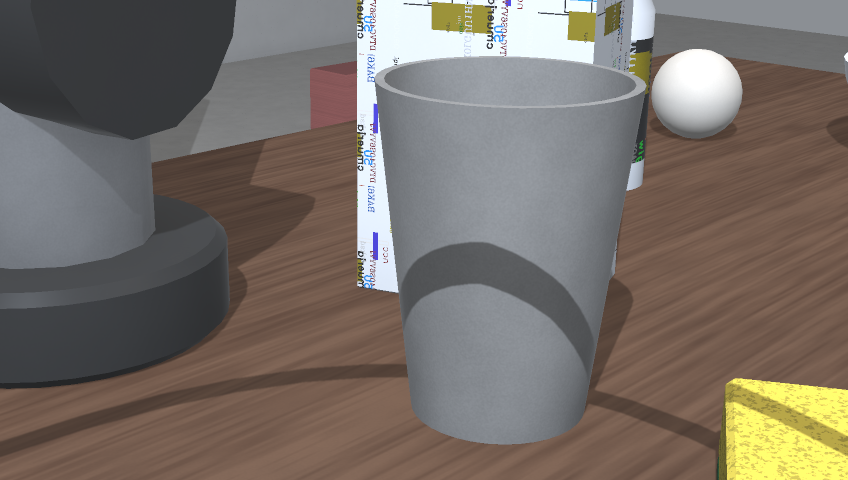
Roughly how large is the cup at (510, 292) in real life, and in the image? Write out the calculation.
Real size ≈ 13.0 cm
Endpoints: (510, 56), (510, 443)
Size in the image = 443 − 56 = 387 px
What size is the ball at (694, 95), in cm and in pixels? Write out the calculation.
Real size ≈ 5.5 cm
Endpoints: (672, 130), (721, 56)
Size in the image = √((721 − 672)² + (130 − 56)²) = 89 px
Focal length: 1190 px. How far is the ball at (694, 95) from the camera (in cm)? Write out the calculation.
Distance = focal length × real size / size in the image = 1190 × 5.5 / 89 = 73.5 cm
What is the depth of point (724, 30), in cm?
534.8
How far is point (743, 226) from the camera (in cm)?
59.5
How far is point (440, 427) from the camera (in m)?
0.383
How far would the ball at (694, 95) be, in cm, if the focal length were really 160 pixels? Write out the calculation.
Distance = focal length × real size / size in the image = 160 × 5.5 / 89 = 9.9 cm
